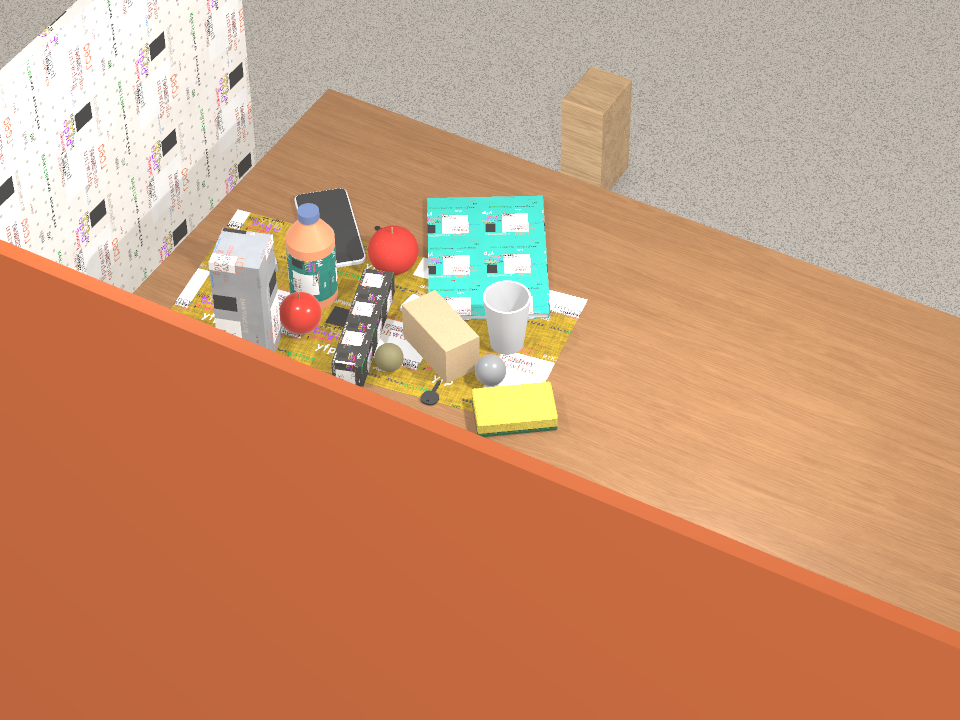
Say the depth of the box near (440, 336). Report lengths in feet.
11.5 ft
Estimate the camera's range to the cup near (507, 315). Report lengths in feet.
11.5 ft
The ball near (490, 370) is how far from the box near (440, 336) in feet?
0.3 ft
